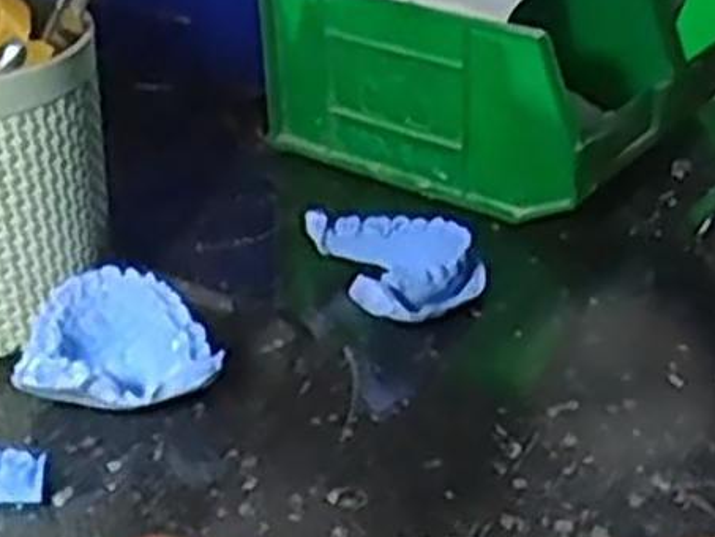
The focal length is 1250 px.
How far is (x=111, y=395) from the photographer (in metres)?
0.412

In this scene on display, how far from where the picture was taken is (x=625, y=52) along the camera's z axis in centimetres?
55.6

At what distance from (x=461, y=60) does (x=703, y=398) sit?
177 millimetres

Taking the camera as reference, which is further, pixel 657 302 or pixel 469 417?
pixel 657 302

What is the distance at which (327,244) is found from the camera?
1.632 feet

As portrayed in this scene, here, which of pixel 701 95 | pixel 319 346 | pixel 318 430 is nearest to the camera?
pixel 318 430

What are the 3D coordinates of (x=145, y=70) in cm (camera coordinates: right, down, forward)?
(-11.4, -10.7, 67.7)

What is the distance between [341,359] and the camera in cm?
45.3

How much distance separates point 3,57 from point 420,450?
185mm

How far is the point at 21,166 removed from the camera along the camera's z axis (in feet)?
1.379

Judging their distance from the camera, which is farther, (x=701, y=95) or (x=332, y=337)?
(x=701, y=95)

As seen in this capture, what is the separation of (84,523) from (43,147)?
0.126 m

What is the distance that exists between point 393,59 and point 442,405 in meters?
0.179

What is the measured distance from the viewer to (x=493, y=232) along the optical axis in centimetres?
53.4

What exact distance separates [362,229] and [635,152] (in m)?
0.135

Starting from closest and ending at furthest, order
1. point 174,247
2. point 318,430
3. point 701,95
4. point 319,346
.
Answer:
point 318,430, point 319,346, point 174,247, point 701,95

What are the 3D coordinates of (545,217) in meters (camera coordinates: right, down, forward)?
(0.079, -0.021, 0.521)

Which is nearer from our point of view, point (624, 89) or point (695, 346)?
point (695, 346)

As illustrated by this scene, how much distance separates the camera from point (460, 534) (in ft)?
1.236

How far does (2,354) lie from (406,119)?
0.668 feet

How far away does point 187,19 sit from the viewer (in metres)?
0.645

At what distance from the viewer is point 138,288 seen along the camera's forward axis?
45.0cm

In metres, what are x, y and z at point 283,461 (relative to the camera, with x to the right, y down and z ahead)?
(-0.024, 0.062, 0.404)
